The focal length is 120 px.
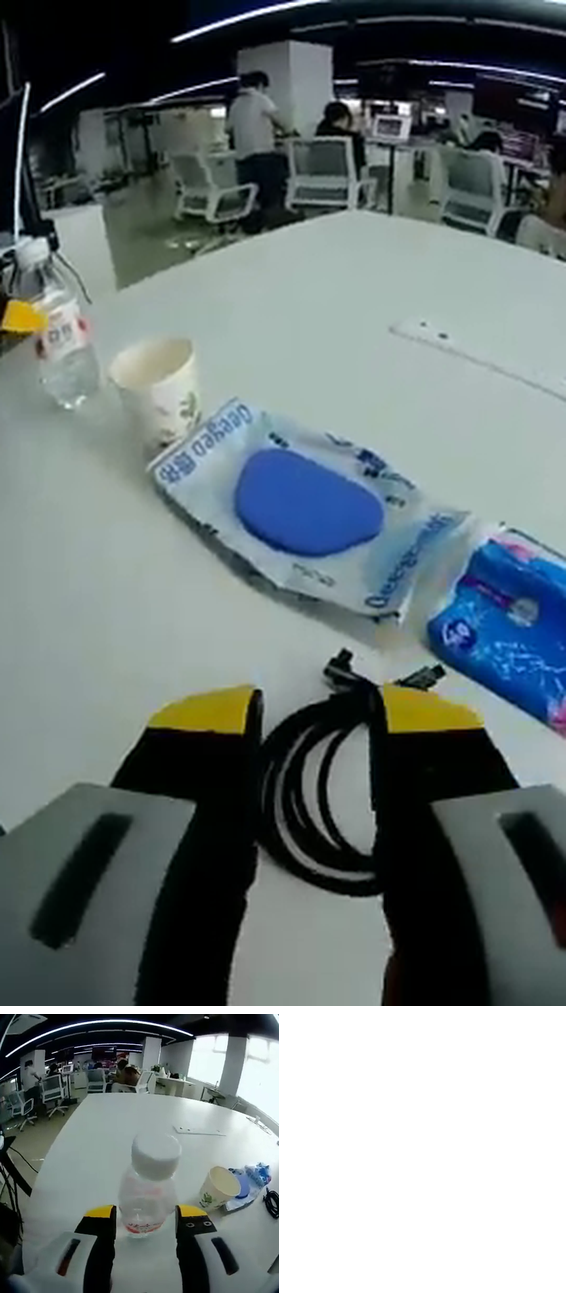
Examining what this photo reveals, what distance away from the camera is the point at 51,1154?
29.3 cm

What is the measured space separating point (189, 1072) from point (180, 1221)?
4963 millimetres

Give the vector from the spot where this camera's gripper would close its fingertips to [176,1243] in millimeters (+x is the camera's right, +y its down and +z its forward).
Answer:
(56, 103, 35)

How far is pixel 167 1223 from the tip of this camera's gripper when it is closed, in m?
0.109

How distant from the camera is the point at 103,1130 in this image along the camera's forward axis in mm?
408

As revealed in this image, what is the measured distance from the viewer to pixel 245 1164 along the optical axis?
0.333 m

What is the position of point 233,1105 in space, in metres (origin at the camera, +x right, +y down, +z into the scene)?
(1.161, -0.601, 1.108)

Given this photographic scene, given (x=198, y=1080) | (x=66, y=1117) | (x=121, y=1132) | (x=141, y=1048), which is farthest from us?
(x=141, y=1048)

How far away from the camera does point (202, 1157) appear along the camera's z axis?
1.121 feet

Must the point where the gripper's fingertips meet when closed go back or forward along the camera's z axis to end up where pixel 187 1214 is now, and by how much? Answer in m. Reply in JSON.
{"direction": "back", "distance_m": 0.037}

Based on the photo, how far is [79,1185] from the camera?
0.234 meters

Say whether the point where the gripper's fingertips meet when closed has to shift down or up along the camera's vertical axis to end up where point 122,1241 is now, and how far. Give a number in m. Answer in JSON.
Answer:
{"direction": "down", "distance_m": 0.093}

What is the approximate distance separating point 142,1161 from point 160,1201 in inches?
1.53

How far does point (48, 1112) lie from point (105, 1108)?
9.100 feet

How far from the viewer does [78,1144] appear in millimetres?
338

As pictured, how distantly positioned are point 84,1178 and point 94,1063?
10.507 ft

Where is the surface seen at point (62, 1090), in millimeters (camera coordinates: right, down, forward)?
(-1571, -1251, 1894)

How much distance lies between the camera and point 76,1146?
1.085 feet

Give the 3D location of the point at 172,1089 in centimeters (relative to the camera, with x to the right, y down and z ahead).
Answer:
(98.8, -197.8, 330.4)

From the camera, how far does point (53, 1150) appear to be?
307mm

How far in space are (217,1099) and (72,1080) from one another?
5181mm

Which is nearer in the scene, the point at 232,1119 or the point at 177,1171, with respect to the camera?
the point at 177,1171

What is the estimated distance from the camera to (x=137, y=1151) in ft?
0.220

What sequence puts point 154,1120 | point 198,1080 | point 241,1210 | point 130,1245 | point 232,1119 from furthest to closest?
point 198,1080, point 232,1119, point 154,1120, point 241,1210, point 130,1245

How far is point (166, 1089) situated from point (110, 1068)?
82.48 inches

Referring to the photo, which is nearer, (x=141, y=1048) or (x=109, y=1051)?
(x=109, y=1051)

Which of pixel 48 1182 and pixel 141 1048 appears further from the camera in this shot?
pixel 141 1048
